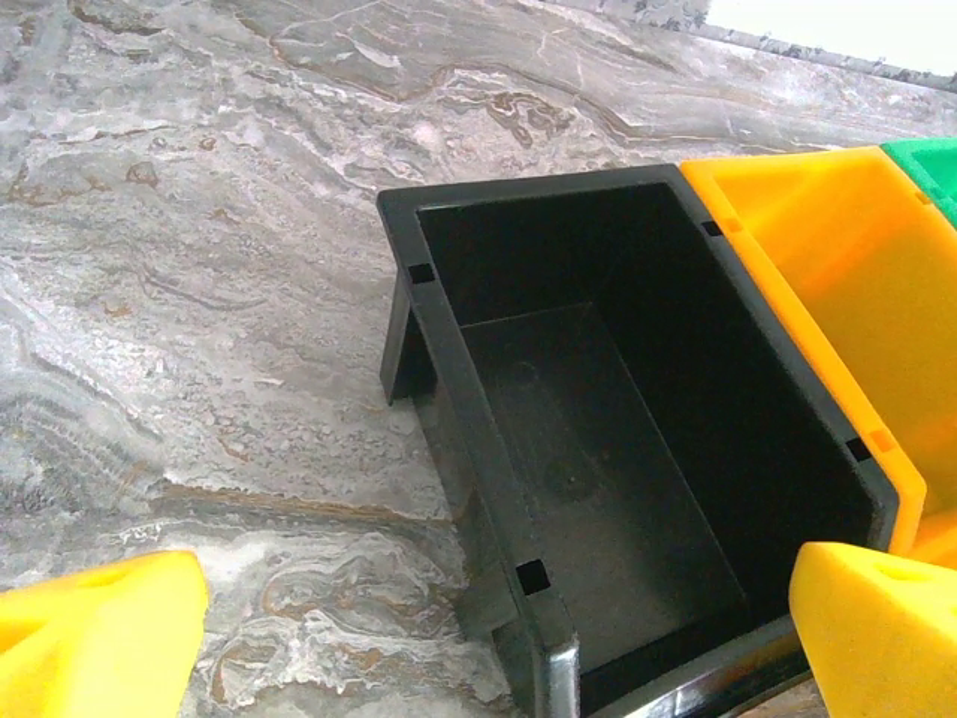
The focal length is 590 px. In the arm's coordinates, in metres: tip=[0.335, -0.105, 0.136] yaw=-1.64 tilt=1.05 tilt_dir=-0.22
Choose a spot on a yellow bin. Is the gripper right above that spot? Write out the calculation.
Yellow bin: at (848, 250)
Going straight down, the gripper lands at: (403, 662)
Error right in the image ~ 0.194 m
Error up in the image ~ 0.176 m
Image right, in the arm's axes = (cos(yaw), sin(yaw)) = (cos(-1.64), sin(-1.64)) = (-0.069, -0.998)
Image up, in the arm's axes = (-sin(yaw), cos(yaw)) = (0.998, -0.069)
Move = error right * image right + error up * image up = 0.194 * (-0.069, -0.998) + 0.176 * (0.998, -0.069) = (0.162, -0.206) m
New position = tip + move = (0.335, -0.105) + (0.162, -0.206) = (0.497, -0.311) m
Distance to move = sqrt(0.162**2 + (-0.206)**2) = 0.262 m
Lined up (within 0.02 m)? 0.262 >= 0.02, so no
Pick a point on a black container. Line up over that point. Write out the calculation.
Black container: at (643, 452)
Going straight down, the gripper lands at: (403, 662)
Error right in the image ~ 0.095 m
Error up in the image ~ 0.082 m
Image right, in the arm's axes = (cos(yaw), sin(yaw)) = (cos(-1.64), sin(-1.64)) = (-0.069, -0.998)
Image up, in the arm's axes = (-sin(yaw), cos(yaw)) = (0.998, -0.069)
Move = error right * image right + error up * image up = 0.095 * (-0.069, -0.998) + 0.082 * (0.998, -0.069) = (0.075, -0.100) m
New position = tip + move = (0.335, -0.105) + (0.075, -0.100) = (0.410, -0.205) m
Distance to move = sqrt(0.075**2 + (-0.100)**2) = 0.125 m
Lined up before moving (within 0.02 m)? 0.125 >= 0.02, so no
